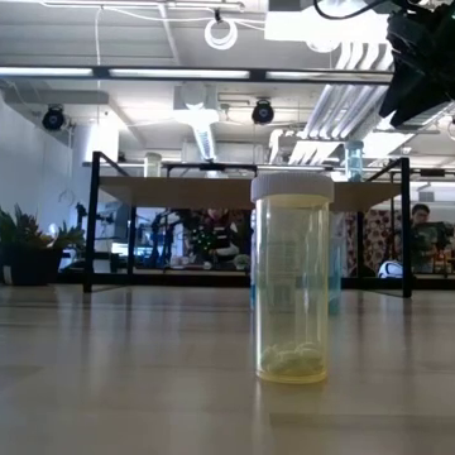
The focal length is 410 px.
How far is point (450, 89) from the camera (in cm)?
58.9
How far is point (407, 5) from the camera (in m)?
0.521
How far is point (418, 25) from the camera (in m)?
0.454
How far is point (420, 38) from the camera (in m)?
0.452
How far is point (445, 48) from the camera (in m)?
0.501
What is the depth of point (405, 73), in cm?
52.4
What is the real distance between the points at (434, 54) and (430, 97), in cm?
8.8
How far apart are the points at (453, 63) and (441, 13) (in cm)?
6.5
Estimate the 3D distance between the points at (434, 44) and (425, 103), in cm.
10.5
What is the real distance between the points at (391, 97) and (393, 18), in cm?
9.7
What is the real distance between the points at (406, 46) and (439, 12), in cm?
6.8
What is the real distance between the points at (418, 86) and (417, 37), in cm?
7.2
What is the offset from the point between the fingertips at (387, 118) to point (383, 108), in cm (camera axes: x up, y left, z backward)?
0.9, 1.1, 1.8
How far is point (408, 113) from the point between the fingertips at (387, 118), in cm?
3.0
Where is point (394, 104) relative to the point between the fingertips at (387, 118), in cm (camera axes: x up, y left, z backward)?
1.0, 0.1, 3.1
